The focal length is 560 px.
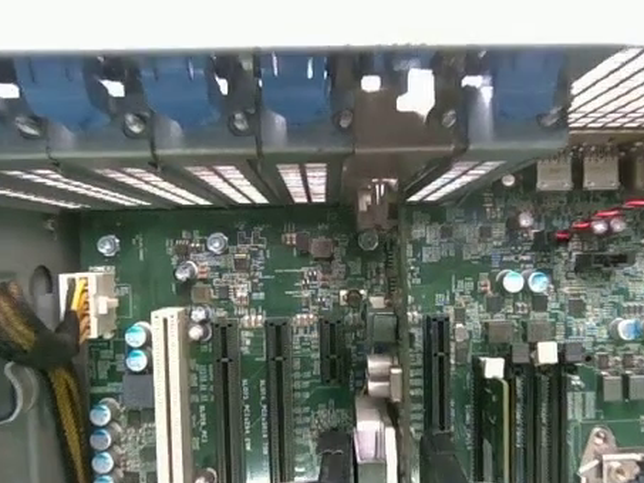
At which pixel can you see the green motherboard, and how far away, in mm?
[253,266], 219 mm

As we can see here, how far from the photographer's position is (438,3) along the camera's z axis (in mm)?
70

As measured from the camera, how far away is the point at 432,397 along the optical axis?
8.39 inches

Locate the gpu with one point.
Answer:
[378, 422]

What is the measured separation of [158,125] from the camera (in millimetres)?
111

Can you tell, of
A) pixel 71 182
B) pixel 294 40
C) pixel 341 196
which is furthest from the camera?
pixel 341 196

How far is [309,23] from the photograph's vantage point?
0.230 ft

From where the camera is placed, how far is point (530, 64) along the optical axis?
0.097m

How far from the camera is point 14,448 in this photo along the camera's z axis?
0.180m

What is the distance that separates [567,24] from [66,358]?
15.7 centimetres

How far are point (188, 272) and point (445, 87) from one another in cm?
13.7

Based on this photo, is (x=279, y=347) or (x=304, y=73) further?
(x=279, y=347)

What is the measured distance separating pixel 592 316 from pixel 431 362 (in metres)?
0.068

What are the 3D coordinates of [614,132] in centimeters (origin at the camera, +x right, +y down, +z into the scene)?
(9.8, -3.6, 18.4)

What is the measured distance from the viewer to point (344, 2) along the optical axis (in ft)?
0.230

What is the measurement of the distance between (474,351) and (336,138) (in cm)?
13.5

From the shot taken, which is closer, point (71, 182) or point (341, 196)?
point (71, 182)

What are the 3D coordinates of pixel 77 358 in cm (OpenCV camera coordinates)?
(-9.2, 4.4, 21.2)

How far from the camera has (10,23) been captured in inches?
2.79
